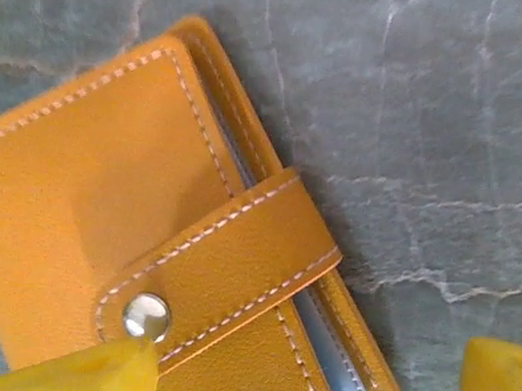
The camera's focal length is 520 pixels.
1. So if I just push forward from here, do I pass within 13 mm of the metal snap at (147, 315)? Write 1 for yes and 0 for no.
0
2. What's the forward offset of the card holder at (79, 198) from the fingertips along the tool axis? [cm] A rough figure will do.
3 cm
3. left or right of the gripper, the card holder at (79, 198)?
left
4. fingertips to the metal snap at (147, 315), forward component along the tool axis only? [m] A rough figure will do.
0.01 m
